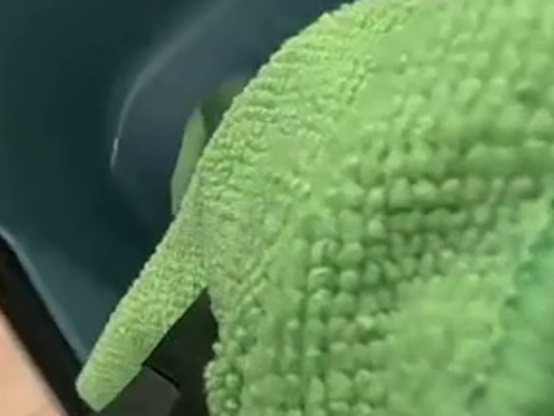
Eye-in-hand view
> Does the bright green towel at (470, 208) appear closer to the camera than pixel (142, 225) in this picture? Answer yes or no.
Yes
